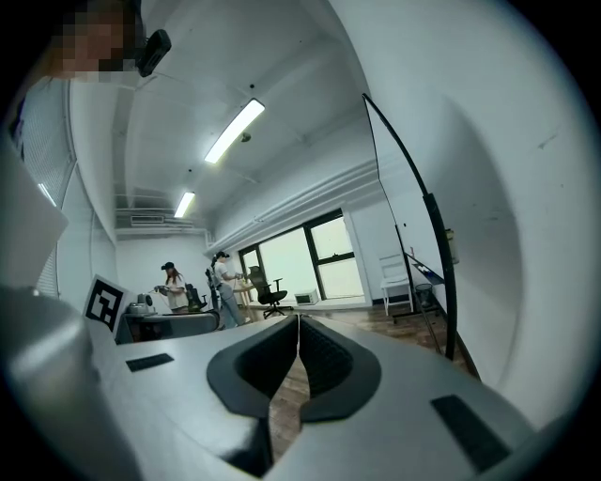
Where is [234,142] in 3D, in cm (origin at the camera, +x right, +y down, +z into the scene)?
(-124.4, -193.9, 222.1)

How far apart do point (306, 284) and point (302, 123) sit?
10.929 feet

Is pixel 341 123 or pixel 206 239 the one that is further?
pixel 206 239

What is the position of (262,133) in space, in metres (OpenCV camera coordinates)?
(-0.703, -2.083, 2.239)

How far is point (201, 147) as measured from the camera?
6.866 feet

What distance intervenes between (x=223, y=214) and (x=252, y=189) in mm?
1585

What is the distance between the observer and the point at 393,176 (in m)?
0.76

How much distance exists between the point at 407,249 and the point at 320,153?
221.4 cm

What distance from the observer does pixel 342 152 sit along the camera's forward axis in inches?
84.52

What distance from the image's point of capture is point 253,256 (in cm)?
420.2

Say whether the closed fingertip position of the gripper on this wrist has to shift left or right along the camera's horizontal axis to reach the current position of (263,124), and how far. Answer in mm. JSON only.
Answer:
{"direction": "left", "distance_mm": 639}

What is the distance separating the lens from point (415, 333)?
1103 mm

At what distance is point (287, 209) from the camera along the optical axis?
105.63 inches

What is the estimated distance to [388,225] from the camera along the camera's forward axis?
1975 mm

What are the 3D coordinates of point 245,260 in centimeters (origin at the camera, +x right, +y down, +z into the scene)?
(-176.7, 53.8, 444.9)

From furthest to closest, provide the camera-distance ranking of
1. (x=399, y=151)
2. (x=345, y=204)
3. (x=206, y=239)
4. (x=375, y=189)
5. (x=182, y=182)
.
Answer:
(x=206, y=239)
(x=182, y=182)
(x=345, y=204)
(x=375, y=189)
(x=399, y=151)

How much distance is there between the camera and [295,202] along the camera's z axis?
96.39 inches

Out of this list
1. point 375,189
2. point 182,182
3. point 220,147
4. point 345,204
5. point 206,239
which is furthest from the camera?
point 206,239

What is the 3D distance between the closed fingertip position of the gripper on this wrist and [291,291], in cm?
351.7

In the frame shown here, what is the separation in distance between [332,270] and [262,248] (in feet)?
6.95

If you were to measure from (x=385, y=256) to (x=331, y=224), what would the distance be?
1.20 metres

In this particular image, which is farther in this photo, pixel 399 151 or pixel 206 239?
pixel 206 239

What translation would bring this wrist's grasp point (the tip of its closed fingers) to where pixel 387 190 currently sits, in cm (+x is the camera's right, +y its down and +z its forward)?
(87.6, -58.9, 112.4)

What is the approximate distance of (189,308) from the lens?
2.18 meters

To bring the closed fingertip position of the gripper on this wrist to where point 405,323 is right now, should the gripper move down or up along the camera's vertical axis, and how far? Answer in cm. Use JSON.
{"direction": "down", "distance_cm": 90.1}

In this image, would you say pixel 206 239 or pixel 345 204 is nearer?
pixel 345 204

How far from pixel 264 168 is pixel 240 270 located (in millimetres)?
3168
